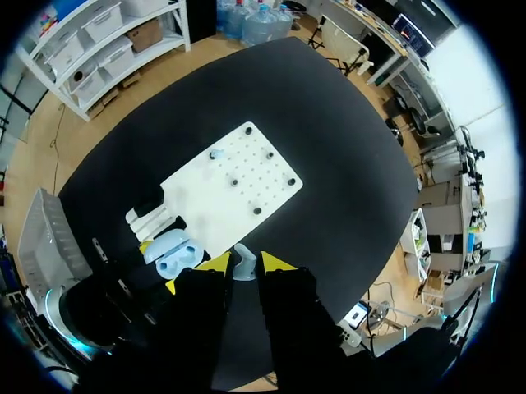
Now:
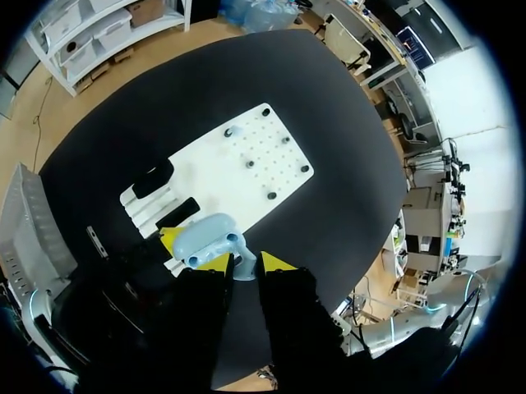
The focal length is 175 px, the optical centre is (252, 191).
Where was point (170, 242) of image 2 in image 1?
[144, 250]
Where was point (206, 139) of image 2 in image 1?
[194, 163]
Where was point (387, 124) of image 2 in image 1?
[399, 121]
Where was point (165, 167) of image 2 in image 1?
[158, 191]
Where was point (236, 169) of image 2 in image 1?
[222, 188]
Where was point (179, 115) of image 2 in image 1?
[171, 142]
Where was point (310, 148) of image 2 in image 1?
[297, 160]
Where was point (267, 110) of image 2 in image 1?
[249, 129]
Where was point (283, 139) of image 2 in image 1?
[267, 155]
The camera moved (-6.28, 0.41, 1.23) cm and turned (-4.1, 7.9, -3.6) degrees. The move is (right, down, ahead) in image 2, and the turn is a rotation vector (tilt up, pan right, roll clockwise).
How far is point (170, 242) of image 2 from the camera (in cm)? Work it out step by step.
Match in image 1: (144, 250)
Lens distortion: too large to triangulate
Depth ≈ 11.0 cm
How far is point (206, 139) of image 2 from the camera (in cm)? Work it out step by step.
Match in image 1: (194, 163)
Lens distortion: small
Corrected for the turn = (194, 163) rotated by (4.1, -7.9, 3.6) degrees = (167, 143)
Shift in x = 167 - 206 = -39 px
Pixels from centre = 167 - 252 = -85 px
Depth = (focal length * move right - pixels from centre * move ahead) / shift = (175 * (-6.28) - (-85) * 1.23) / (-39) = (-1099 - (-104.55)) / (-39) = -994.45 / (-39) = 25.5 cm
